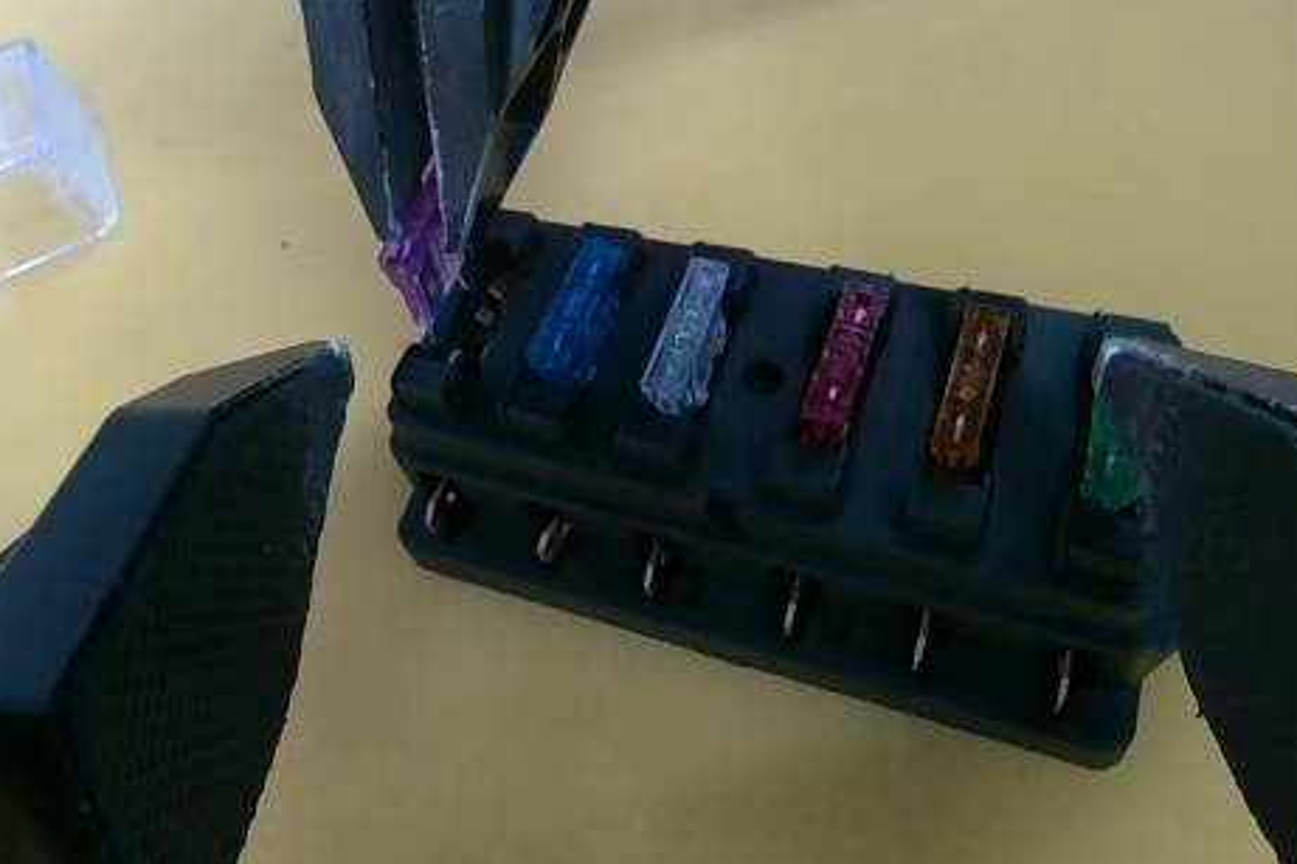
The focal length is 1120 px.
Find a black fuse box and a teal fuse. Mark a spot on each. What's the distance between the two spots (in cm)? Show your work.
Black fuse box: at (986, 600), depth ≈ 11.8 cm
Teal fuse: at (679, 375), depth ≈ 13.1 cm
Difference in the image plane ≈ 3.9 cm
Depth difference = 13.1 − 11.8 = 1.3 cm
Distance = √(difference in the image plane² + depth difference²) = √(3.9² + 1.3²) = 4.1 cm
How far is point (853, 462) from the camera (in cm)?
12.6
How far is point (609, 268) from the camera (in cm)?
14.1
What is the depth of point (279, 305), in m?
0.179
